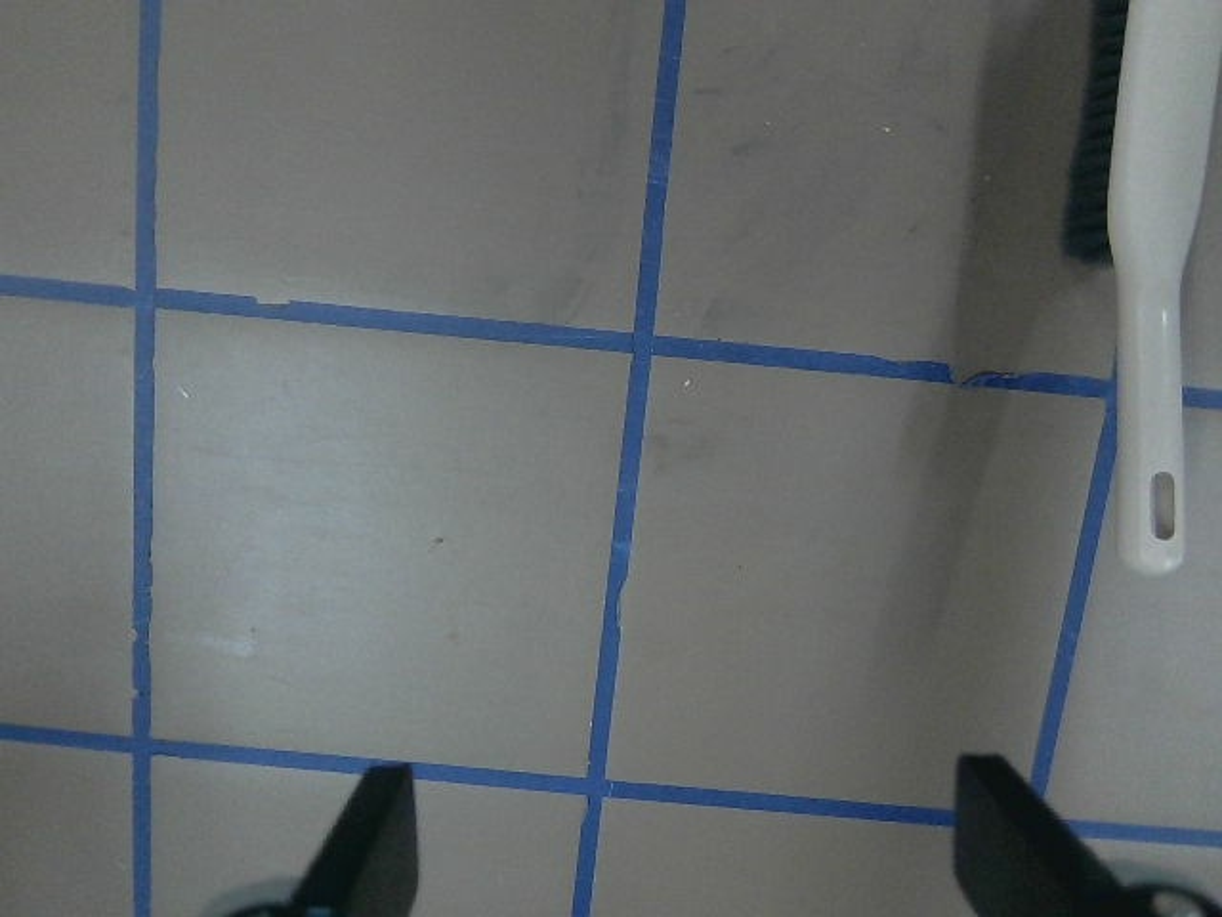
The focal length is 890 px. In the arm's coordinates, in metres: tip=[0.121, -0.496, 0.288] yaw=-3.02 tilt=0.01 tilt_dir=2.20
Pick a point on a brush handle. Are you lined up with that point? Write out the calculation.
Brush handle: at (1173, 37)
Going straight down, the gripper lands at: (640, 510)
Gap right in the picture: about 0.219 m
Gap up in the picture: about 0.199 m
Picture right, in the arm's axes = (cos(yaw), sin(yaw)) = (cos(-3.02), sin(-3.02)) = (-0.993, -0.121)
Picture up, in the arm's axes = (-sin(yaw), cos(yaw)) = (0.121, -0.993)
Move = gap right * picture right + gap up * picture up = 0.219 * (-0.993, -0.121) + 0.199 * (0.121, -0.993) = (-0.193, -0.224) m
New position = tip + move = (0.121, -0.496) + (-0.193, -0.224) = (-0.072, -0.720) m
Length of the move = sqrt((-0.193)^2 + (-0.224)^2) = 0.296 m
Lined up (within 0.02 m)? 0.296 >= 0.02, so no
